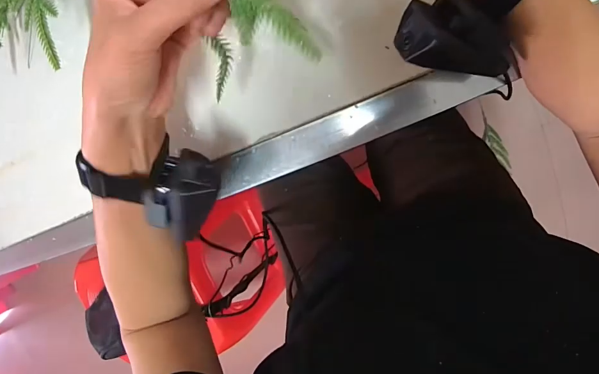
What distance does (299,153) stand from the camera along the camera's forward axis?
0.285m

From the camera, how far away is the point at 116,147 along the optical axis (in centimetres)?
21.2

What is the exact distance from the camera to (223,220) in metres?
0.864

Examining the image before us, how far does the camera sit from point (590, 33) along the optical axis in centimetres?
16.7

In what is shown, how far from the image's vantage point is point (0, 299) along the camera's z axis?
4.743ft

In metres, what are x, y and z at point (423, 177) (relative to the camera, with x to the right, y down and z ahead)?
(0.158, -0.009, 0.485)

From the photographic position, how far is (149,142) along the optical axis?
22.9cm

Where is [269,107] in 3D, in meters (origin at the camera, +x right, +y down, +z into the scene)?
(-0.022, -0.057, 0.279)

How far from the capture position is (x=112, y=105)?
190 mm

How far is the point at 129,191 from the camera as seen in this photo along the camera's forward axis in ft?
0.799

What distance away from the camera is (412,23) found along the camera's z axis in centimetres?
18.0
